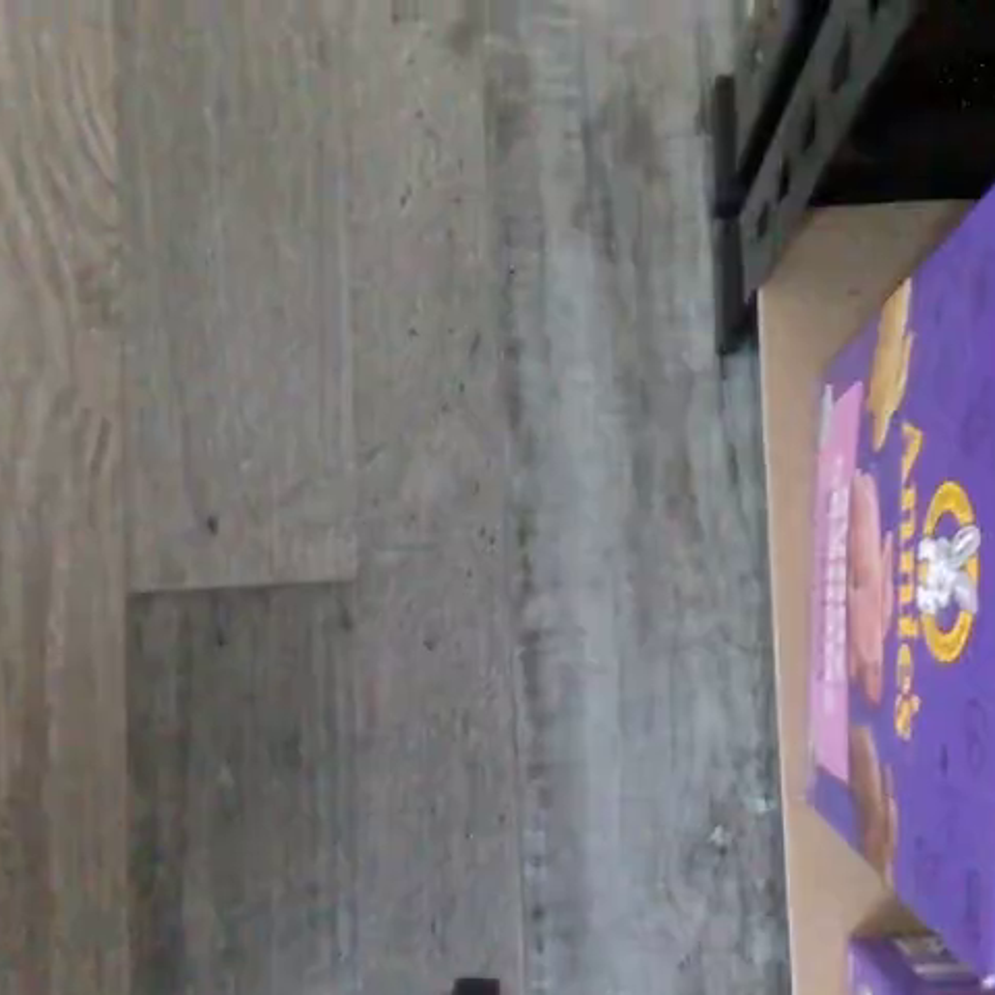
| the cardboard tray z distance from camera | 41.5 centimeters |
